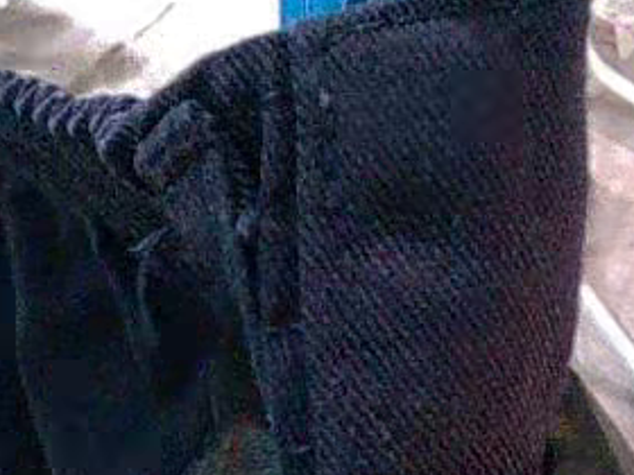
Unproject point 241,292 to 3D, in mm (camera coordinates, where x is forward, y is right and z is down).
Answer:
(65, -5, 4)

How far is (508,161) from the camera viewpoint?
0.198 ft

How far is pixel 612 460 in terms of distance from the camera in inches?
2.53

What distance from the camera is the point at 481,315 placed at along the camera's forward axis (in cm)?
5.9

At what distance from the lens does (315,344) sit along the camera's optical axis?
2.36 inches

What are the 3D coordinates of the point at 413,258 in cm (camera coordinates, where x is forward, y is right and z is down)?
(5.9, 0.6, 0.1)

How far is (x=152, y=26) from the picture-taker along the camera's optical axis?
139.2 centimetres

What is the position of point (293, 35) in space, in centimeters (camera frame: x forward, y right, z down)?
(6.0, -0.1, -1.3)

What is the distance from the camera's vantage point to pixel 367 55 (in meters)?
0.06

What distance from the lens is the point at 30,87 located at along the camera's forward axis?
0.380 feet

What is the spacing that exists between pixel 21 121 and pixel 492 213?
0.07 meters

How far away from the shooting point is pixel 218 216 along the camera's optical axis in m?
0.07

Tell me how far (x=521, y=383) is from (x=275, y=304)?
1.7 cm

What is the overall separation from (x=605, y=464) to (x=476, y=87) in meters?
0.03

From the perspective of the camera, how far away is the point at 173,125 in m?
0.07

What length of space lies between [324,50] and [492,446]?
28 mm
